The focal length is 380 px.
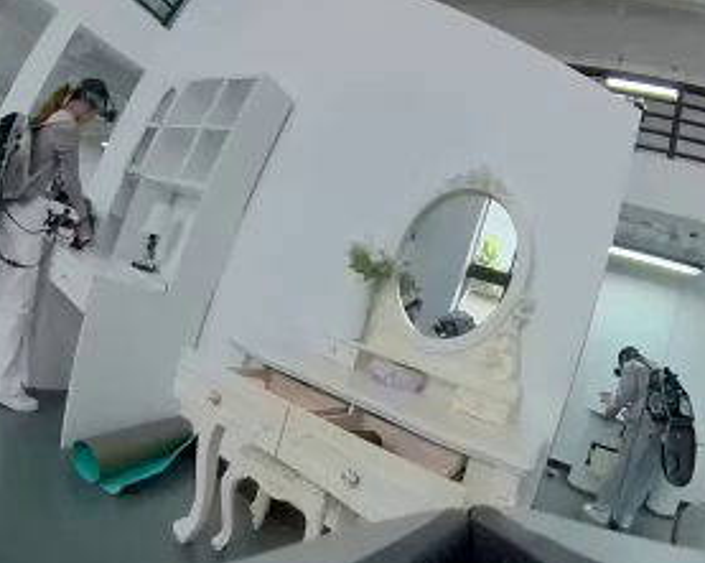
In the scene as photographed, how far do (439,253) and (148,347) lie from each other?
1.352m

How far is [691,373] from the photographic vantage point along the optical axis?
2675 mm

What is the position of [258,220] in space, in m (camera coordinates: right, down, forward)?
(-0.462, -0.297, 1.921)

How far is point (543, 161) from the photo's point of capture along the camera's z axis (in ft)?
4.068

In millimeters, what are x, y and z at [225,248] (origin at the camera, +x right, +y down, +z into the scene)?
(-634, -165, 1957)

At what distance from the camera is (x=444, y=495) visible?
57.2 centimetres

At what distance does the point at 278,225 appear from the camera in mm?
1835

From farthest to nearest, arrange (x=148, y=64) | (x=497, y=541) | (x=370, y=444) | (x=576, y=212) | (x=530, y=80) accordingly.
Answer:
(x=148, y=64) → (x=530, y=80) → (x=576, y=212) → (x=370, y=444) → (x=497, y=541)

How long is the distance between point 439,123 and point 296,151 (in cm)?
74.1

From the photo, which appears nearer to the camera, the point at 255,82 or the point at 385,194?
the point at 385,194

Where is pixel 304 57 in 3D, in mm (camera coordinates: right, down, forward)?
(-324, -1280, 2114)

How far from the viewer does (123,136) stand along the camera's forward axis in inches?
122.46

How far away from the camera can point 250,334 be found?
1.758m

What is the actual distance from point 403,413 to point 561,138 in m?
1.122

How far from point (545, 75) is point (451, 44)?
49.9 centimetres

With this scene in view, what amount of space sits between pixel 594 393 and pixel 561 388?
8.747ft

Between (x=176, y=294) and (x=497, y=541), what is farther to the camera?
(x=176, y=294)

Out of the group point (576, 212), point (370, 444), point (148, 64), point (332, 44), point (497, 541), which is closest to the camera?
point (497, 541)

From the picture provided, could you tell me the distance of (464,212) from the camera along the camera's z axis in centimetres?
136.6

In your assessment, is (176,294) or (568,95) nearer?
(568,95)

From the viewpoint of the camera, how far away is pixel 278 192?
189.4 centimetres

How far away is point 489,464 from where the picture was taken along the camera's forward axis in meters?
0.741

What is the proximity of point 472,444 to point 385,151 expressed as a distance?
125.6 centimetres
